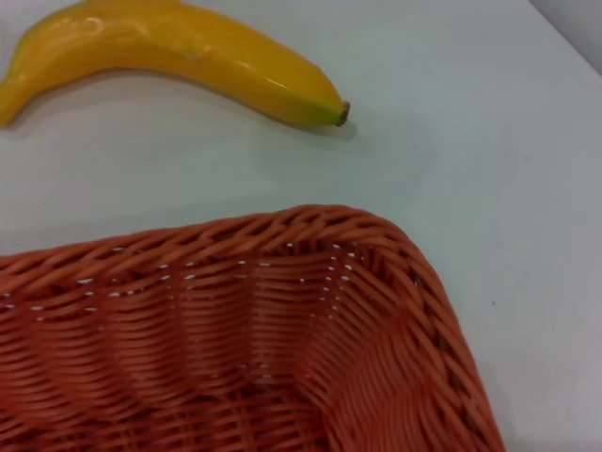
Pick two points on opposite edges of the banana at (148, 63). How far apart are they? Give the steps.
Real size: about 15.2 cm
Endpoints: (10, 64), (311, 63)
Size in the image = sqrt((311 - 10)^2 + (64 - 63)^2) = 301 px
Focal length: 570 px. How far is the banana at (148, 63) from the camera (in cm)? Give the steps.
Distance from the camera = focal length * real size / size in the image = 570 * 15.2 / 301 = 28.8 cm
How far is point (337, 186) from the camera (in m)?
0.300
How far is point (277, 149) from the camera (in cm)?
30.9
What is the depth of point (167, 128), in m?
0.309
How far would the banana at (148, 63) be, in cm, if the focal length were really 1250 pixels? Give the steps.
Distance from the camera = focal length * real size / size in the image = 1250 * 15.2 / 301 = 63.1 cm
